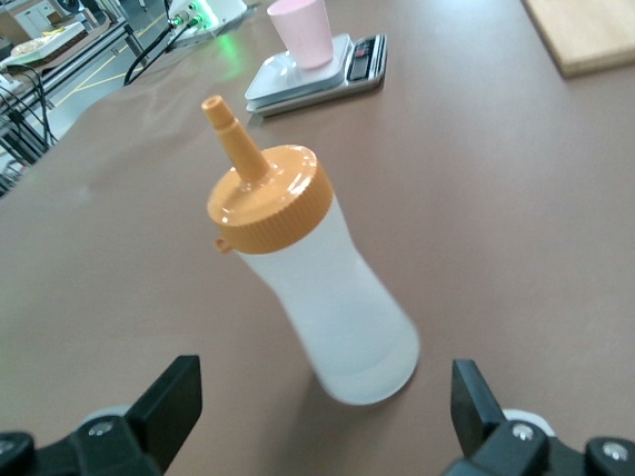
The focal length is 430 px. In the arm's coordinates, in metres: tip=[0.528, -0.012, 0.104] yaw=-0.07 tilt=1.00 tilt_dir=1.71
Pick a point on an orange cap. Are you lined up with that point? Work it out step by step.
Orange cap: pixel (273, 198)
Where the gripper would land if lowered straight down: (402, 465)
Error right in the image ≈ -0.007 m
Error up in the image ≈ 0.049 m
Image right, in the arm's axes = (cos(yaw), sin(yaw)) = (cos(-0.07), sin(-0.07)) = (0.998, -0.070)
Image up, in the arm's axes = (-sin(yaw), cos(yaw)) = (0.070, 0.998)
Move = error right * image right + error up * image up = -0.007 * (0.998, -0.070) + 0.049 * (0.070, 0.998) = (-0.004, 0.049) m
Goal = tip + move = (0.528, -0.012) + (-0.004, 0.049) = (0.524, 0.037) m
Length of the move = sqrt((-0.004)^2 + 0.049^2) = 0.049 m
Lined up (within 0.02 m)? 0.049 >= 0.02, so no
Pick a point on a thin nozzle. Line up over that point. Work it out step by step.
Thin nozzle: pixel (242, 152)
Where the gripper would land if lowered straight down: (402, 465)
Error right in the image ≈ -0.017 m
Error up in the image ≈ 0.065 m
Image right, in the arm's axes = (cos(yaw), sin(yaw)) = (cos(-0.07), sin(-0.07)) = (0.998, -0.070)
Image up, in the arm's axes = (-sin(yaw), cos(yaw)) = (0.070, 0.998)
Move = error right * image right + error up * image up = -0.017 * (0.998, -0.070) + 0.065 * (0.070, 0.998) = (-0.012, 0.066) m
Goal = tip + move = (0.528, -0.012) + (-0.012, 0.066) = (0.516, 0.054) m
Length of the move = sqrt((-0.012)^2 + 0.066^2) = 0.067 m
Lined up before the move (within 0.02 m)? 0.067 >= 0.02, so no
